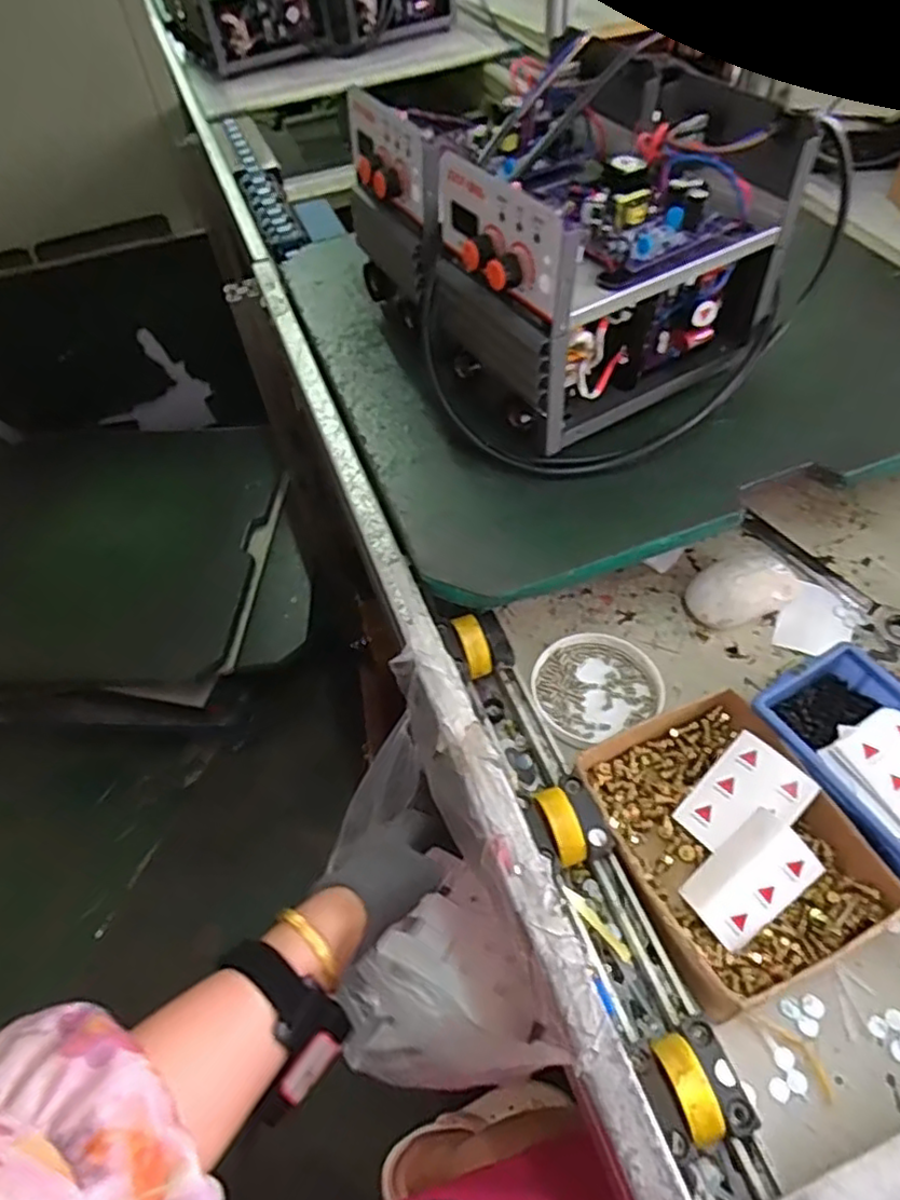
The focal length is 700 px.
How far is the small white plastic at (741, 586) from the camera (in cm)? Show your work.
Edges: (686, 612), (791, 570)
Actual size ≈ 9.4 cm
Size in pixels = √((791 - 686)² + (612 - 570)²) = 113 px
Depth = focal length × actual size / size in pixels = 700 × 9.4 / 113 = 58.2 cm
